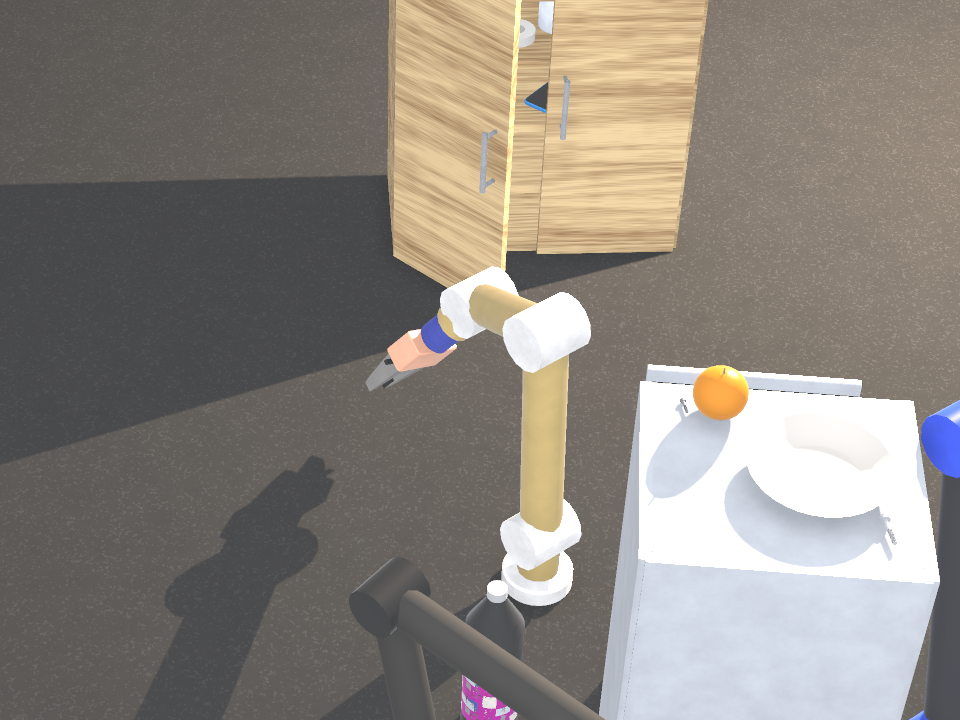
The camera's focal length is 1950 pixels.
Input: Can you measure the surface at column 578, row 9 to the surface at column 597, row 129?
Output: ~0.27 metres
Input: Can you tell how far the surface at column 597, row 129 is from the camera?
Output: About 3.71 metres.
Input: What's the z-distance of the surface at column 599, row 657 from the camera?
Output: Roughly 3.13 metres.
